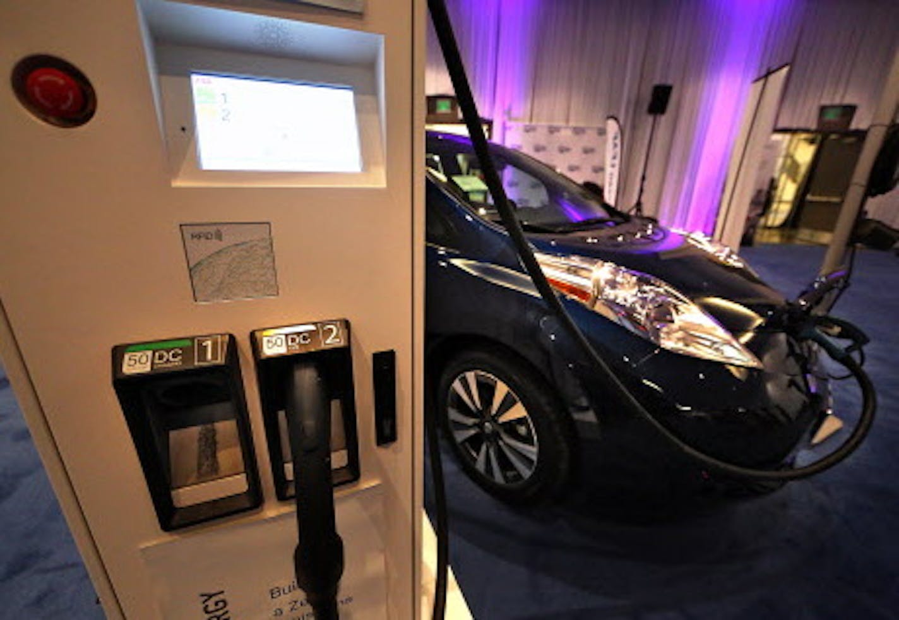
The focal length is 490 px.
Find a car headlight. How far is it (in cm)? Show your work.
Location: (644, 308)
Endpoints: (535, 254), (761, 365)
Span in pixels = sqrt((761 - 535)**2 + (365 - 254)**2) = 252 px
Physical span ~ 78.1 cm
Depth = focal length * physical span / span in pixels = 490 * 78.1 / 252 = 151.9 cm
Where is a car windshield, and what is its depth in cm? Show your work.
Location: (517, 182)
Endpoints: (427, 154), (614, 222)
Span in pixels = sqrt((614 - 427)**2 + (222 - 154)**2) = 199 px
Physical span ~ 88.0 cm
Depth = focal length * physical span / span in pixels = 490 * 88.0 / 199 = 216.7 cm
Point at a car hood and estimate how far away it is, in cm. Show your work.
Location: (675, 268)
Endpoints: (529, 233), (783, 305)
Span in pixels = sqrt((783 - 529)**2 + (305 - 233)**2) = 264 px
Physical span ~ 96.0 cm
Depth = focal length * physical span / span in pixels = 490 * 96.0 / 264 = 178.2 cm
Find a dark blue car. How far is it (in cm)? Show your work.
Location: (623, 314)
Endpoints: (428, 266), (817, 425)
Span in pixels = sqrt((817 - 428)**2 + (425 - 266)**2) = 420 px
Physical span ~ 137.6 cm
Depth = focal length * physical span / span in pixels = 490 * 137.6 / 420 = 160.5 cm
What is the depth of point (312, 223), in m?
0.794
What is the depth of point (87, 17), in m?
0.650
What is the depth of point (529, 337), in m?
1.535
